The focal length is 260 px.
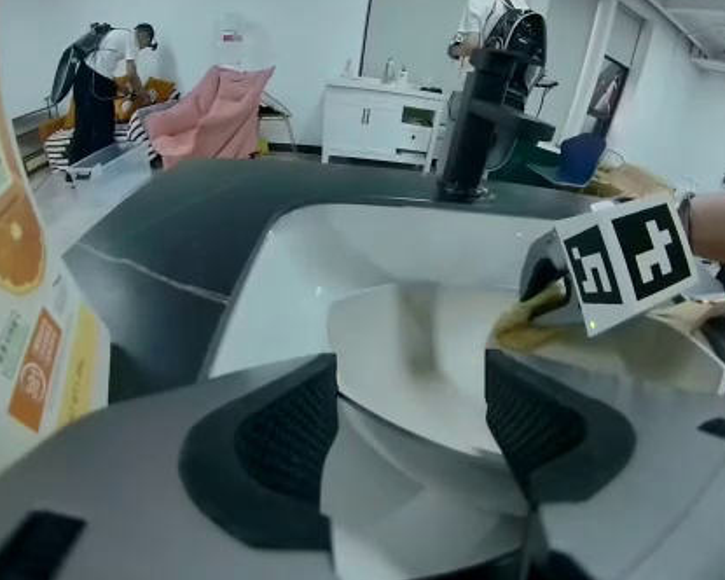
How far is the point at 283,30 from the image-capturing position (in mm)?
1681

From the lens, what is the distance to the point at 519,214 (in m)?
0.304

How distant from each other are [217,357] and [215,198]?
7.39 inches

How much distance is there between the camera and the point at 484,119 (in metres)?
0.238

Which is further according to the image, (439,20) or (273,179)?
(439,20)

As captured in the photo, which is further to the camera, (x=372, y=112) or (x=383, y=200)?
(x=372, y=112)

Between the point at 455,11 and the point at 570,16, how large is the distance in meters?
1.458

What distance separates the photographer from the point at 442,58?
1.883 m

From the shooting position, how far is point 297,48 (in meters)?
1.804

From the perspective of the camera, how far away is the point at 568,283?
0.678 feet

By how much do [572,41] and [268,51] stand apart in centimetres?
337.5

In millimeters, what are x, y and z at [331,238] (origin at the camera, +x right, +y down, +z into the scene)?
(-37, -58, 300)

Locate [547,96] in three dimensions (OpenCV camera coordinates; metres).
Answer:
(2.117, -2.164, 2.023)

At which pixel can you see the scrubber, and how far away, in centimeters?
(523,315), 27.9 centimeters

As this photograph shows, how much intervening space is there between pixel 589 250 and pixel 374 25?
114.66 inches

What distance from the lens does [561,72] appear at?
1.793 m

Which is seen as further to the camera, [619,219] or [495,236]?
[495,236]

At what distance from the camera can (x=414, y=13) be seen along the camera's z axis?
1592mm

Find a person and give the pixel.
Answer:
(500, 13)
